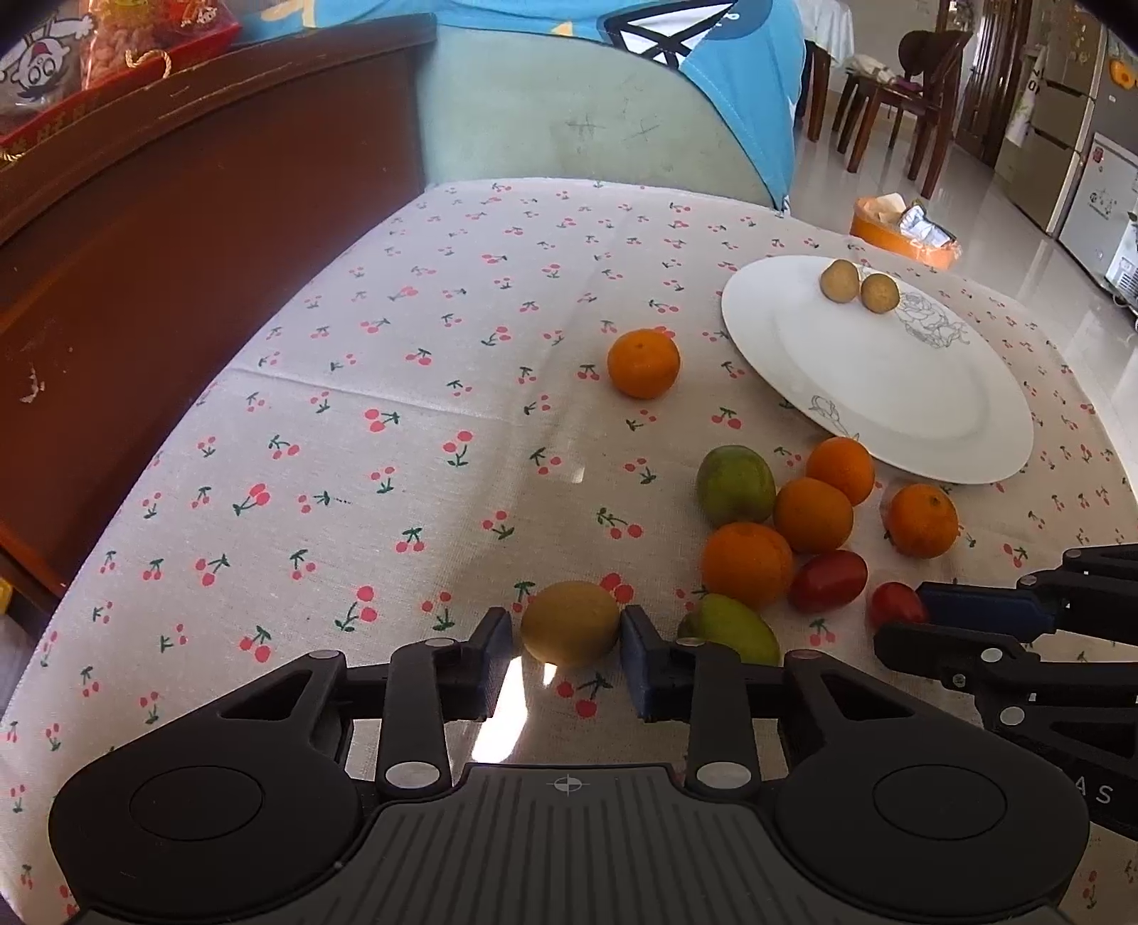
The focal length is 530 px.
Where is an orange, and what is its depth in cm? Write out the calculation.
Pixel: (641, 358)
Edge pixels: (607, 364), (680, 364)
Span in the image = 680 - 607 = 73 px
Actual span ~ 3.2 cm
Distance = focal length * actual span / span in the image = 530 * 3.2 / 73 = 23.2 cm
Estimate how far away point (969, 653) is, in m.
0.118
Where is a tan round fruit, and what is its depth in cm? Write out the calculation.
Pixel: (570, 621)
Edge pixels: (570, 580), (570, 668)
Span in the image = 668 - 580 = 88 px
Actual span ~ 2.6 cm
Distance = focal length * actual span / span in the image = 530 * 2.6 / 88 = 15.7 cm
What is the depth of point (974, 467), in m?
0.203
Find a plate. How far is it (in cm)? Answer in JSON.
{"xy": [907, 380], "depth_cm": 25.3}
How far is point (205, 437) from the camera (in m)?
0.215
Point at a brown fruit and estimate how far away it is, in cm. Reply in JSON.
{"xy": [879, 290], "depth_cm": 28.0}
